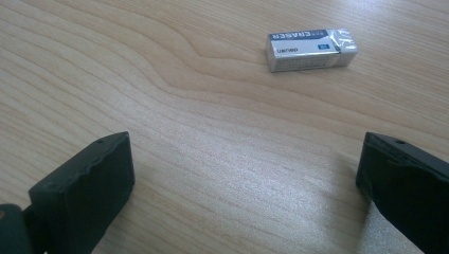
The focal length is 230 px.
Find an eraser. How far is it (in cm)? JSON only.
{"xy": [311, 49], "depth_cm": 11.4}
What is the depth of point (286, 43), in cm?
11.5
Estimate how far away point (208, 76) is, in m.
0.120
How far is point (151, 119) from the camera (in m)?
0.110
